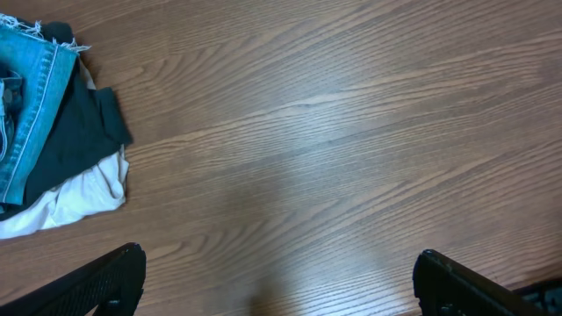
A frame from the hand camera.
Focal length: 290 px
Which direction, left or right, aligns the end effector with the white cloth at (90, 193)?
Answer: left
Give the sideways, vertical and forward/back distances from the fingertips to the blue cloth at (33, 57). [cm]
Answer: left by 31.6, up by 3.0, forward by 30.8
How far does the arm still need to advance before the fingertips are even with the dark cloth at (89, 135) in cm?
Answer: 29.9
